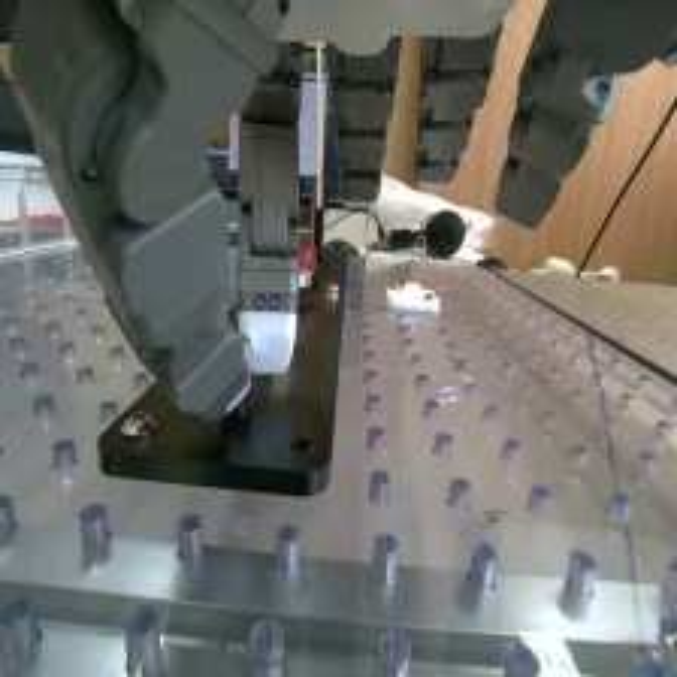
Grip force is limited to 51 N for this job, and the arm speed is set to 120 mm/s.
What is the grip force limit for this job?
The grip force limit is 51 N.

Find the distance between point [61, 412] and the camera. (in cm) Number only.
14.9

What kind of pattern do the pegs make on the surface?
The short clear pegs stand in evenly spaced rows, like a grid.

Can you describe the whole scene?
A grey robot hand reaches down from above, with its fingertips at a flat black plate. The plate is on a pale, shiny surface dotted with rows of short clear pegs. Behind it are some clutter, a dark cable and a brown wood-grain panel.

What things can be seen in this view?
There are grey robot fingers, a black plate, a surface covered in clear pegs, a small white object, a round black item and a wood-grain panel.

